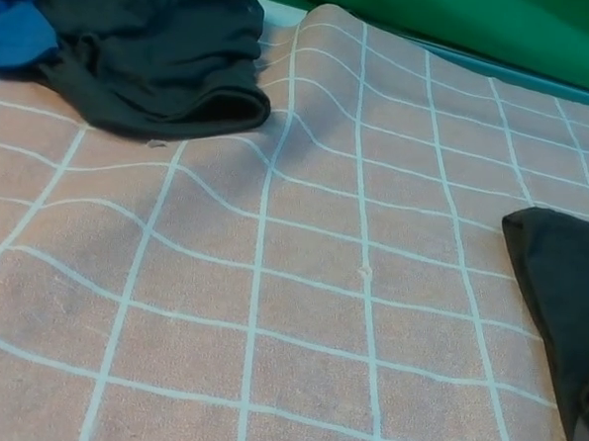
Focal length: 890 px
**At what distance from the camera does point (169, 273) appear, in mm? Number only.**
347

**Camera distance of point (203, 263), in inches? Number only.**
14.1

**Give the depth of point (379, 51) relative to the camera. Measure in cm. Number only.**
57.3

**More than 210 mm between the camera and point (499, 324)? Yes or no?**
Yes

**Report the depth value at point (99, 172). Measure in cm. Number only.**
39.0

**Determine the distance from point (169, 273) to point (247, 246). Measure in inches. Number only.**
1.7

